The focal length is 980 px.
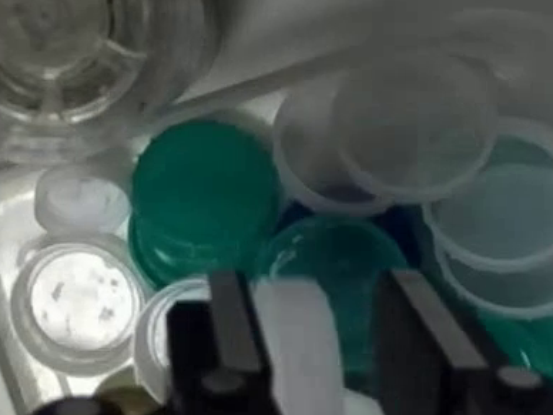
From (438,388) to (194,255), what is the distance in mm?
132

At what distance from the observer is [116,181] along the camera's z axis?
267 millimetres

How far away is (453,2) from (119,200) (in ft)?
0.34

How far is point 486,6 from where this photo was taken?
0.27 meters

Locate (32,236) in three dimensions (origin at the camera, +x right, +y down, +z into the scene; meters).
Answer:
(-0.072, 0.008, 0.279)

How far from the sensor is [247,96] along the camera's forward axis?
0.892 ft

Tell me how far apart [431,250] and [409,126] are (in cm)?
3.3

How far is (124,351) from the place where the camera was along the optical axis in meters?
0.28

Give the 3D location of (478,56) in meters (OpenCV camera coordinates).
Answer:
(0.053, -0.041, 0.276)

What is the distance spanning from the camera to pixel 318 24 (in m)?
0.27

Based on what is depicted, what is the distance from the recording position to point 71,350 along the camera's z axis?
0.28m

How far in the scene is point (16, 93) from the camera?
0.15 m

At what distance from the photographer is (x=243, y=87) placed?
0.27 metres

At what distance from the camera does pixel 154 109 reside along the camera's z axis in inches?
6.22

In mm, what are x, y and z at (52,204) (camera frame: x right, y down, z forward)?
(-64, -1, 271)
